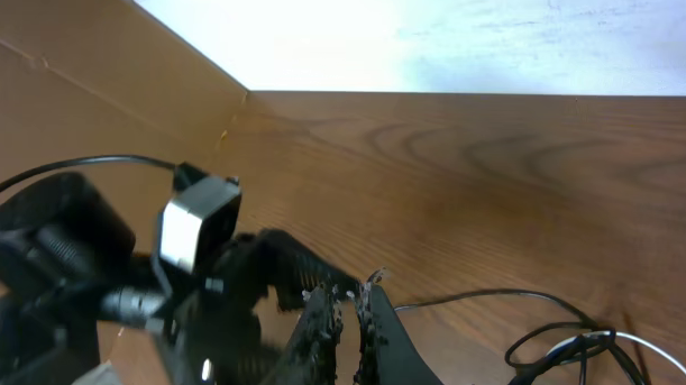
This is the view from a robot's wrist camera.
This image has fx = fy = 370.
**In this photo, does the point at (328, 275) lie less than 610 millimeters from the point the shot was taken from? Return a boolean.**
True

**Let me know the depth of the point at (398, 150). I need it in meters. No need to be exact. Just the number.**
0.63

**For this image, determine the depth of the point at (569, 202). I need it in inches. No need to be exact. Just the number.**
17

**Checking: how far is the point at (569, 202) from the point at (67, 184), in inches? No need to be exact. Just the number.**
20

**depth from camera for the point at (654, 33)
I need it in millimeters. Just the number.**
356

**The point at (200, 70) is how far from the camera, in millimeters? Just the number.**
955

